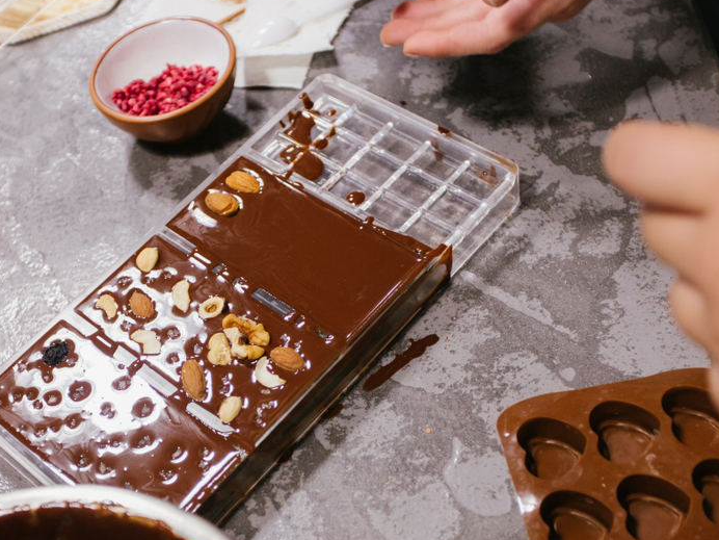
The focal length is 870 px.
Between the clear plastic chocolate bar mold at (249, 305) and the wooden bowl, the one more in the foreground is the clear plastic chocolate bar mold.
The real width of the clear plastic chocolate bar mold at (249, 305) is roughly 11.3 cm.
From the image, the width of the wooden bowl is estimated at 8.1 cm.
